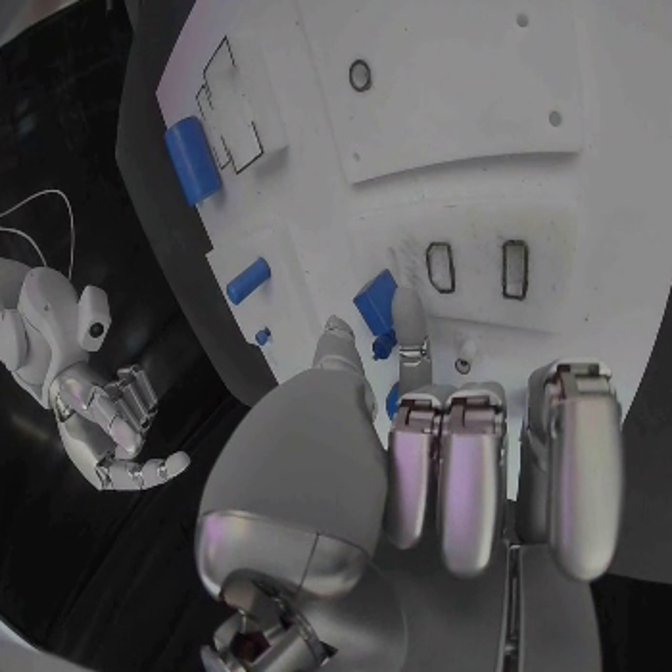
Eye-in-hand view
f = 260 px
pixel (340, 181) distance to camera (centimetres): 14.4
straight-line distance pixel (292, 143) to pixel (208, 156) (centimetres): 10.1
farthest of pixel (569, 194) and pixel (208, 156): pixel (208, 156)
